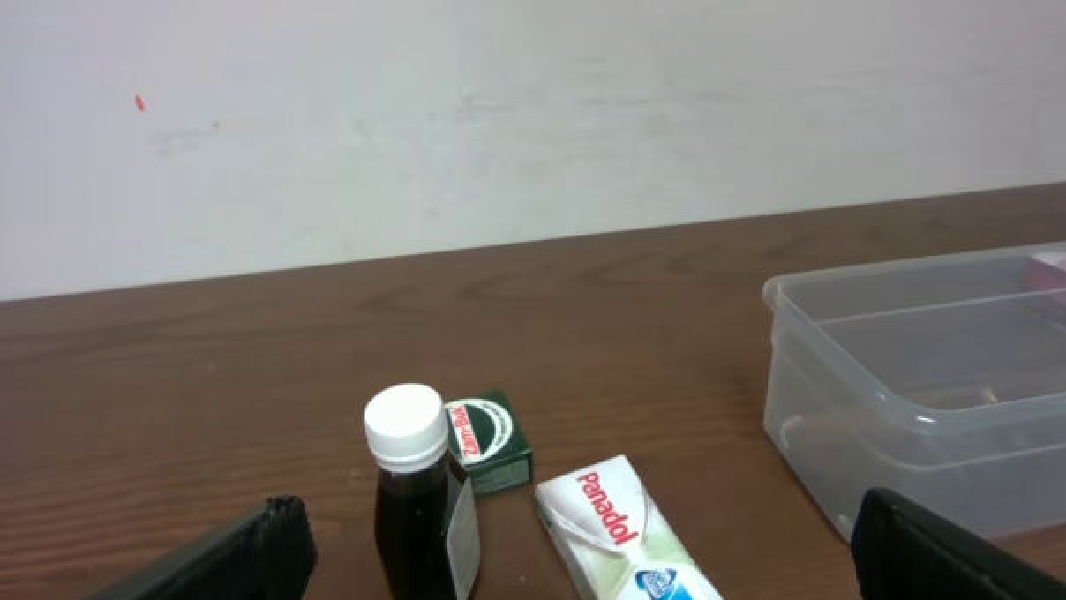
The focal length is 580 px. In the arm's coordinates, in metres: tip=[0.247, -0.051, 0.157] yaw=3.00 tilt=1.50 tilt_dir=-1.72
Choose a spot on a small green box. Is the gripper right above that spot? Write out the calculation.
Small green box: at (487, 442)
Spot straight below the gripper: below the image
Error right in the image ≈ -0.044 m
Error up in the image ≈ 0.177 m
Image right, in the arm's axes = (cos(yaw), sin(yaw)) = (cos(3.00), sin(3.00)) = (-0.990, 0.141)
Image up, in the arm's axes = (-sin(yaw), cos(yaw)) = (-0.141, -0.990)
Move = error right × image right + error up × image up = -0.044 × (-0.990, 0.141) + 0.177 × (-0.141, -0.990) = (0.019, -0.181) m
New position = tip + move = (0.247, -0.051) + (0.019, -0.181) = (0.266, -0.232) m
Length of the move = √(0.019² + (-0.181)²) = 0.182 m
Lined up (within 0.02 m)? 0.182 ≥ 0.02, so no
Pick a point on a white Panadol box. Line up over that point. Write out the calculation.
White Panadol box: at (648, 597)
Spot straight below the gripper: below the image
Error right in the image ≈ 0.033 m
Error up in the image ≈ 0.077 m
Image right, in the arm's axes = (cos(yaw), sin(yaw)) = (cos(3.00), sin(3.00)) = (-0.990, 0.141)
Image up, in the arm's axes = (-sin(yaw), cos(yaw)) = (-0.141, -0.990)
Move = error right × image right + error up × image up = 0.033 × (-0.990, 0.141) + 0.077 × (-0.141, -0.990) = (-0.044, -0.072) m
New position = tip + move = (0.247, -0.051) + (-0.044, -0.072) = (0.203, -0.123) m
Length of the move = √((-0.044)² + (-0.072)²) = 0.084 m
Lined up to begin with (within 0.02 m)? 0.084 ≥ 0.02, so no
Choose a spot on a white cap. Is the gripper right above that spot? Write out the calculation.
White cap: at (406, 415)
Spot straight below the gripper: below the image
Error right in the image ≈ -0.057 m
Error up in the image ≈ 0.096 m
Image right, in the arm's axes = (cos(yaw), sin(yaw)) = (cos(3.00), sin(3.00)) = (-0.990, 0.141)
Image up, in the arm's axes = (-sin(yaw), cos(yaw)) = (-0.141, -0.990)
Move = error right × image right + error up × image up = -0.057 × (-0.990, 0.141) + 0.096 × (-0.141, -0.990) = (0.043, -0.103) m
New position = tip + move = (0.247, -0.051) + (0.043, -0.103) = (0.290, -0.154) m
Length of the move = √(0.043² + (-0.103)²) = 0.112 m
Lined up (within 0.02 m)? 0.112 ≥ 0.02, so no
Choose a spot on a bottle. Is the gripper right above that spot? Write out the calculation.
Bottle: at (426, 528)
Spot straight below the gripper: below the image
Error right in the image ≈ -0.053 m
Error up in the image ≈ 0.084 m
Image right, in the arm's axes = (cos(yaw), sin(yaw)) = (cos(3.00), sin(3.00)) = (-0.990, 0.141)
Image up, in the arm's axes = (-sin(yaw), cos(yaw)) = (-0.141, -0.990)
Move = error right × image right + error up × image up = -0.053 × (-0.990, 0.141) + 0.084 × (-0.141, -0.990) = (0.041, -0.091) m
New position = tip + move = (0.247, -0.051) + (0.041, -0.091) = (0.288, -0.142) m
Length of the move = √(0.041² + (-0.091)²) = 0.100 m
Lined up (within 0.02 m)? 0.100 ≥ 0.02, so no
